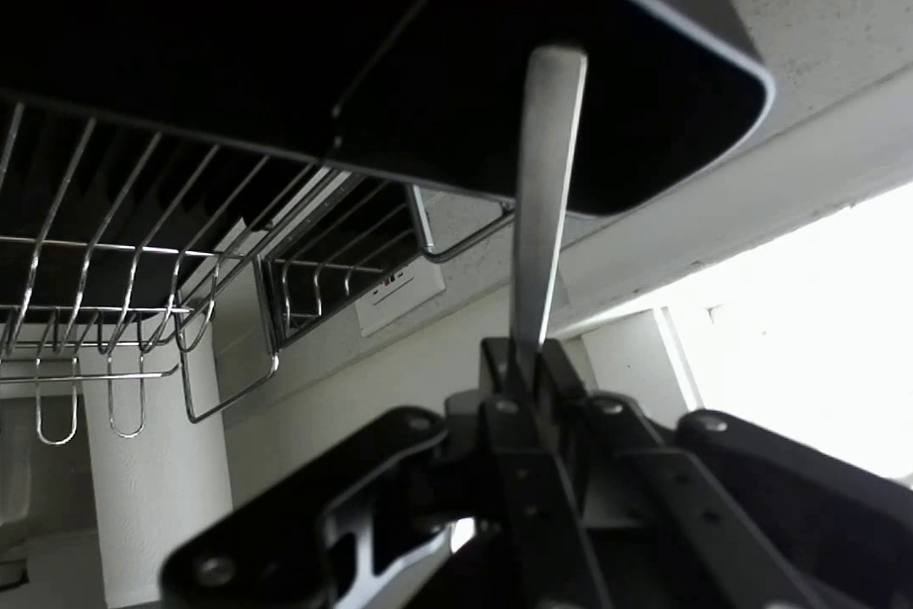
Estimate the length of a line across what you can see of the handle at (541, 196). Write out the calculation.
Physical size ≈ 1.1 cm
Endpoints: (516, 193), (567, 200)
Size in pixels = √((567 − 516)² + (200 − 193)²) = 51 px
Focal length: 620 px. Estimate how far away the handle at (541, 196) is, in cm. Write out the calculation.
Distance = focal length × physical size / size in pixels = 620 × 1.1 / 51 = 13.4 cm
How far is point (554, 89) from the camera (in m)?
0.121
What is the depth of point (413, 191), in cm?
27.4
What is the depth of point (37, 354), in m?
0.457
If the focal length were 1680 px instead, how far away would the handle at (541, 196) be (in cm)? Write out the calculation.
Distance = focal length × physical size / size in pixels = 1680 × 1.1 / 51 = 36.2 cm
